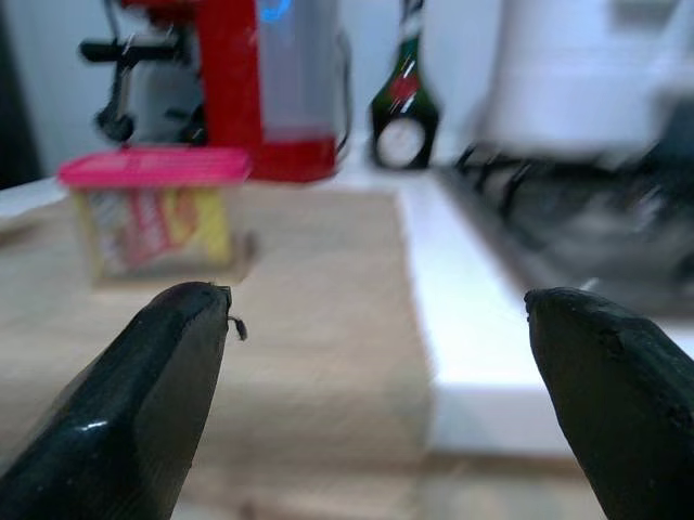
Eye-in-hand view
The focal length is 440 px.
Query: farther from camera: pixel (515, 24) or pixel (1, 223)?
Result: Probably pixel (515, 24).
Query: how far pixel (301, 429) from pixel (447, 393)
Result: It's about 0.056m.
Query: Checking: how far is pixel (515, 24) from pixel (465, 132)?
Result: Close to 0.200m.
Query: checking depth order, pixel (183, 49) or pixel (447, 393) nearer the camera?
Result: Pixel (447, 393) is nearer the lens.
